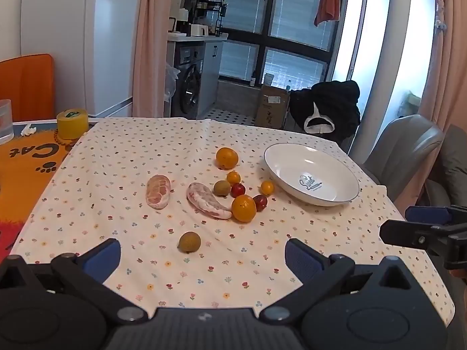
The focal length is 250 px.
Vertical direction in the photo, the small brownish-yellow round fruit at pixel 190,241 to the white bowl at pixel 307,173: up.
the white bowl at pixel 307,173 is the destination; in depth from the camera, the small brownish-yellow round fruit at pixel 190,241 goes farther
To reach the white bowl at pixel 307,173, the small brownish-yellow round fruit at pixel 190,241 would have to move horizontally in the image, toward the right.
